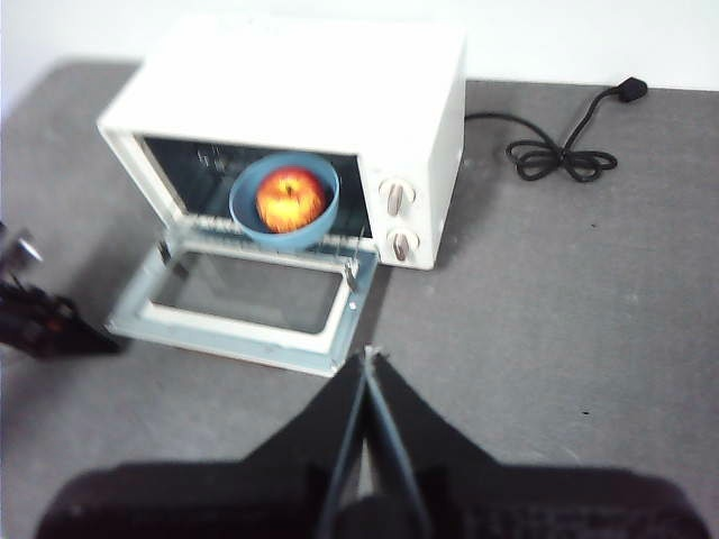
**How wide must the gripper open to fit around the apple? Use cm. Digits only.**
7.3

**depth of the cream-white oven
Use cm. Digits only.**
54.0

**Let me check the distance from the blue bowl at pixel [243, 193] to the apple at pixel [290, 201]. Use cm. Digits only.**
6.1

